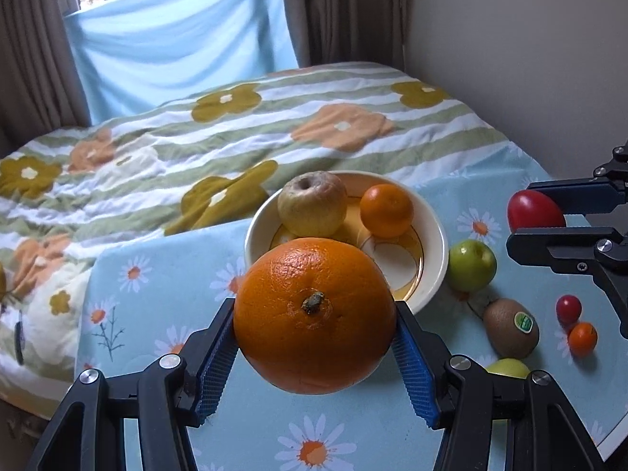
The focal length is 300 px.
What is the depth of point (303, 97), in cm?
93.9
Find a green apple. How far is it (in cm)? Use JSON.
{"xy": [473, 266], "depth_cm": 23.6}
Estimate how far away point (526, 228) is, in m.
0.10
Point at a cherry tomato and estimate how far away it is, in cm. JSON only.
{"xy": [528, 210], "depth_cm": 11.1}
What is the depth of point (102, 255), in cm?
32.6
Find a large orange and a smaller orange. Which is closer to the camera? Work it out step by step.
Large orange: at (314, 308), depth: about 8.4 cm
Smaller orange: at (385, 205), depth: about 28.4 cm
Compare the depths: 8.4 < 28.4
Closer to the camera: large orange
